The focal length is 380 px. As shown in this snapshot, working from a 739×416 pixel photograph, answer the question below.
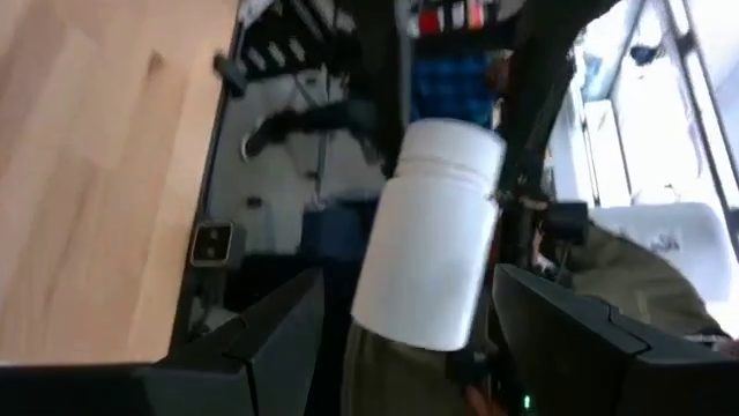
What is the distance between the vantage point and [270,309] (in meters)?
0.078

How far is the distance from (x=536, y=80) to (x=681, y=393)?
10.0 cm

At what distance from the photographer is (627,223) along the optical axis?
2.347 m

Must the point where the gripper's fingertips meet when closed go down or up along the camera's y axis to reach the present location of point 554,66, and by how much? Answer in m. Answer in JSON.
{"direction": "up", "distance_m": 0.066}

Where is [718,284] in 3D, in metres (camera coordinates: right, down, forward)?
(1.913, 0.402, 2.044)

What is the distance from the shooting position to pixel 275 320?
0.072 m

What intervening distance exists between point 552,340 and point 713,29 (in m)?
3.468

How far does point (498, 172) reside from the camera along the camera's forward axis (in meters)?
0.126

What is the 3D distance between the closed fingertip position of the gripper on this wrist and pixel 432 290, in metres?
0.012

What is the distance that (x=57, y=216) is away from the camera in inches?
10.65

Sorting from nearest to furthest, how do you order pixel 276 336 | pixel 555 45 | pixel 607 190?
pixel 276 336 → pixel 555 45 → pixel 607 190

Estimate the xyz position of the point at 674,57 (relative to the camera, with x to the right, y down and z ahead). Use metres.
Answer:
(2.066, -1.057, 2.526)

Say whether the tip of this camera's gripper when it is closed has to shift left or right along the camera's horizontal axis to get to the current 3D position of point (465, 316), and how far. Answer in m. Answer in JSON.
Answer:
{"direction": "right", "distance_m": 0.020}

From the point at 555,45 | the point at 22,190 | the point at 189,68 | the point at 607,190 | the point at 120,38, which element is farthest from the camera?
the point at 607,190

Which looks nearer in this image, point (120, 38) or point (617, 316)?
point (617, 316)

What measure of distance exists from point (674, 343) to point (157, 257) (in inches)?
14.98

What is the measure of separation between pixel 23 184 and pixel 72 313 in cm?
9.8

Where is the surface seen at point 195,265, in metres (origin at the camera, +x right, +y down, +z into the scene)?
(-0.181, 0.054, 0.382)

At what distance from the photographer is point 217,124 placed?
0.440 metres

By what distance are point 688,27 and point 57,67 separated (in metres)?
3.440

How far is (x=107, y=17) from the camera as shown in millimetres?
320

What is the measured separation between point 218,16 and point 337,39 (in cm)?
30.4

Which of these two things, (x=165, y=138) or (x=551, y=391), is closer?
(x=551, y=391)

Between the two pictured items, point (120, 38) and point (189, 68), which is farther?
point (189, 68)

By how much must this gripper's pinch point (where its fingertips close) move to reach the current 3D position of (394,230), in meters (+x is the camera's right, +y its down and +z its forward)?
(-0.003, -0.013, 0.016)

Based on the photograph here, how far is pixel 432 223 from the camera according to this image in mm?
119

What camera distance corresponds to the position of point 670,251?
2.189 metres
